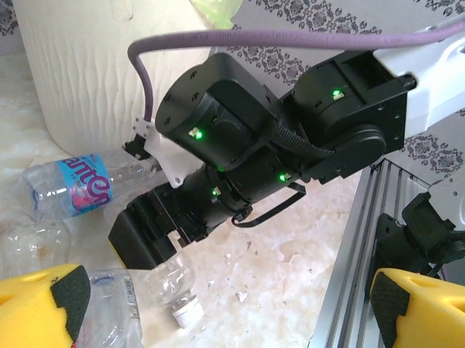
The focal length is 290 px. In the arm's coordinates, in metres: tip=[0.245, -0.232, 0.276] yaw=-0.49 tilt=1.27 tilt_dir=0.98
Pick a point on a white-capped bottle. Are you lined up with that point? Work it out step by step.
White-capped bottle: at (178, 308)
Where the gripper would land if lowered vertically: below the picture
Offset right in the picture ≈ 0.018 m
Offset up in the picture ≈ 0.081 m
Picture right, in the arm's axes = (cos(yaw), sin(yaw)) = (cos(-0.49), sin(-0.49)) = (0.882, -0.471)
Picture up, in the arm's axes = (-sin(yaw), cos(yaw)) = (0.471, 0.882)
Move = offset right · picture right + offset up · picture up = 0.018 · (0.882, -0.471) + 0.081 · (0.471, 0.882) = (0.054, 0.063) m
Goal = tip + move = (0.245, -0.232) + (0.054, 0.063) = (0.299, -0.169) m
Distance to move = √(0.054² + 0.063²) = 0.083 m
Lined up (within 0.02 m)? 0.083 ≥ 0.02, so no
